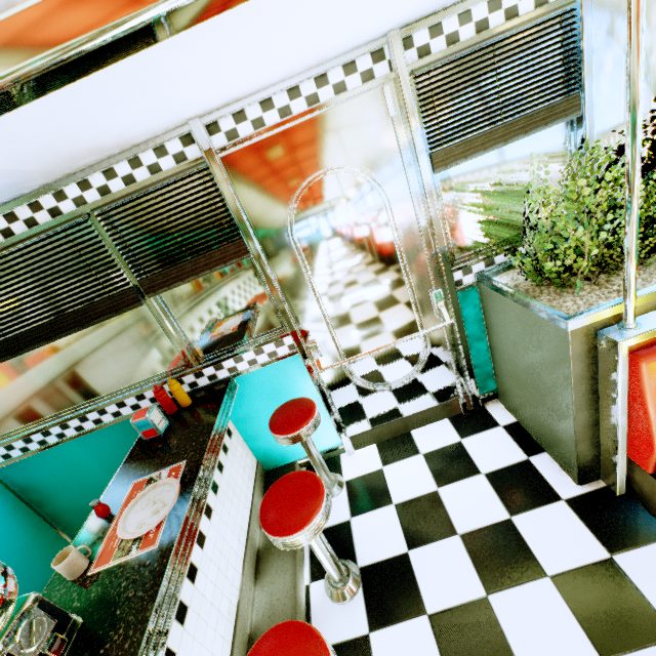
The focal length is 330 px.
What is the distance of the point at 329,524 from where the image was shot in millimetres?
2418

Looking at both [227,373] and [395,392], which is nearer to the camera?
[227,373]

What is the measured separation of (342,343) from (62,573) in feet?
6.24

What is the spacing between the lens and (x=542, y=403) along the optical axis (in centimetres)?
208

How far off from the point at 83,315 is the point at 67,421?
0.98 metres

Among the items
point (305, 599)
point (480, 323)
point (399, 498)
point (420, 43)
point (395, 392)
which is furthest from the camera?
point (395, 392)

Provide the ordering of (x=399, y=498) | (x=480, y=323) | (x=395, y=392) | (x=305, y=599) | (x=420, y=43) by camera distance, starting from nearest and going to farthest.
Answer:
(x=420, y=43) → (x=305, y=599) → (x=399, y=498) → (x=480, y=323) → (x=395, y=392)

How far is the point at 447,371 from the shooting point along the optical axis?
268cm

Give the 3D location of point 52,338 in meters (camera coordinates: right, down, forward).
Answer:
(-1.87, 0.07, 2.23)

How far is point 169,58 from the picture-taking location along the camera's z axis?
1.11 m

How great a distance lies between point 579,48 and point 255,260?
2.23 m

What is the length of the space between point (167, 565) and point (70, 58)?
64.9 inches

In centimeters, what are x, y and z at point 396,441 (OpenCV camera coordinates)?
(59, 99, 286)

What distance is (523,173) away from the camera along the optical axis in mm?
2166

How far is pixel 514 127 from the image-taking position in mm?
1960

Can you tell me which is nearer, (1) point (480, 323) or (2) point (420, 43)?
(2) point (420, 43)

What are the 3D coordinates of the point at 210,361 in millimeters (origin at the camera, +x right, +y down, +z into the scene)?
(-883, 251, 2469)

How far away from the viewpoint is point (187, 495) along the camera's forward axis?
5.05 ft

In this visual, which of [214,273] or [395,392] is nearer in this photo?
[214,273]

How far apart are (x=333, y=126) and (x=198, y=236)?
104 centimetres

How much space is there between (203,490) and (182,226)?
1570 millimetres

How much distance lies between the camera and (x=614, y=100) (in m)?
2.03

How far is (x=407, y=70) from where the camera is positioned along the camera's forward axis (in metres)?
1.80
